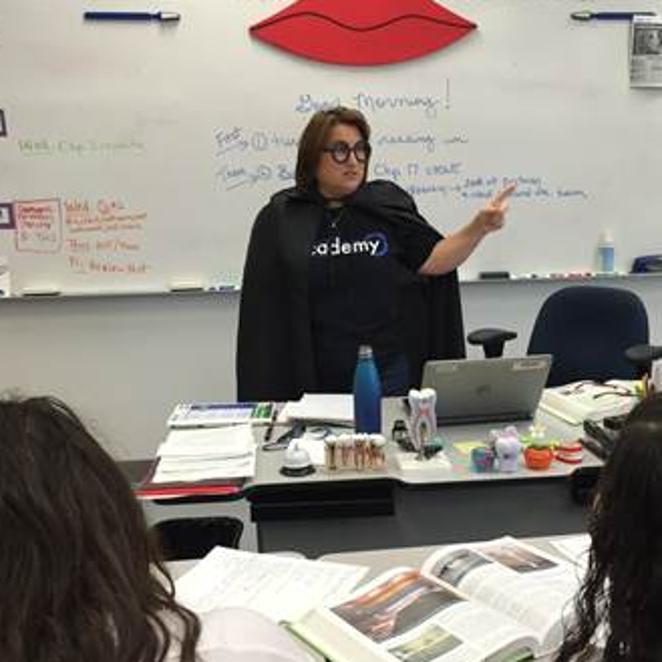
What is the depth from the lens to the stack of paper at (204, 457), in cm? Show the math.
Opposite edges: (157, 457), (256, 450)
True size across the view ≈ 24.6 cm
Size in the image = √((256 − 157)² + (457 − 450)²) = 99 px
Focal length ≈ 890 px
Depth = focal length × true size ÷ size in the image = 890 × 24.6 ÷ 99 = 221.2 cm
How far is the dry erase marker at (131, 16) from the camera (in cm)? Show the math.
Opposite edges: (82, 15), (180, 17)
True size across the view ≈ 38.4 cm
Size in the image = √((180 − 82)² + (17 − 15)²) = 98 px
Depth = focal length × true size ÷ size in the image = 890 × 38.4 ÷ 98 = 348.7 cm
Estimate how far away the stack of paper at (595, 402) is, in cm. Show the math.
Opposite edges: (539, 409), (639, 387)
True size across the view ≈ 29.6 cm
Size in the image = √((639 − 539)² + (409 − 387)²) = 102 px
Depth = focal length × true size ÷ size in the image = 890 × 29.6 ÷ 102 = 258.3 cm
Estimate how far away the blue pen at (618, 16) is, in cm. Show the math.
Opposite edges: (569, 15), (654, 15)
True size across the view ≈ 35.3 cm
Size in the image = 654 − 569 = 85 px
Depth = focal length × true size ÷ size in the image = 890 × 35.3 ÷ 85 = 369.6 cm
